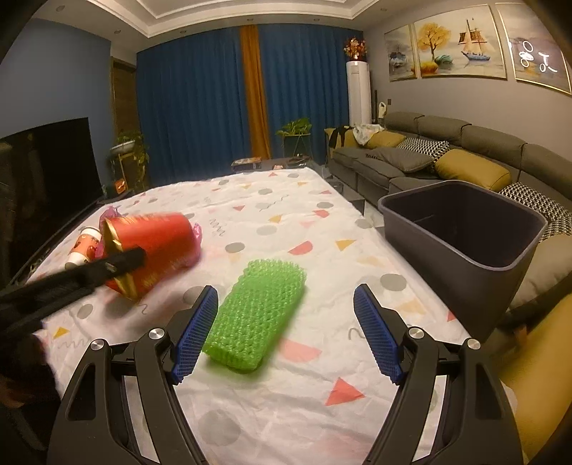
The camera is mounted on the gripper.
Question: Between the red cup located at (157, 247) and point (175, 171), what's the distance, in centimeters?
Answer: 337cm

Question: Which of the bin located at (465, 233) or the red cup located at (157, 247) is the shorter distance from the camera?
Answer: the red cup

Question: please estimate depth for point (442, 332)
In centimeters, please.
Answer: 15cm

Question: How far is point (240, 131) from where the picture was taken, in centimeters?
Answer: 292cm

